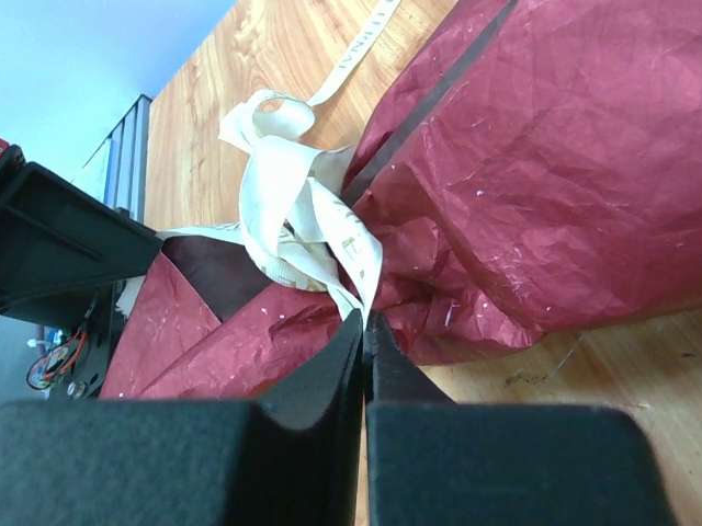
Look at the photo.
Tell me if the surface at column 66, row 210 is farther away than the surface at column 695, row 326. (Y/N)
Y
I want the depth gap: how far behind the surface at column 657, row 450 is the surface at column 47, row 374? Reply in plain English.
Seen from the camera, the surface at column 47, row 374 lies further off than the surface at column 657, row 450 by about 290 mm.
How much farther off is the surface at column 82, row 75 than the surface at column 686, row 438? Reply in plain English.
Compared with the surface at column 686, row 438, the surface at column 82, row 75 is farther from the lens by 466 mm.
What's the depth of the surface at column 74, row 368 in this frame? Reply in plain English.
The range from the camera to the surface at column 74, row 368 is 403 mm.
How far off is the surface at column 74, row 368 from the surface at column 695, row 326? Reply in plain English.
The distance separating the surface at column 695, row 326 and the surface at column 74, row 368 is roughly 432 mm.
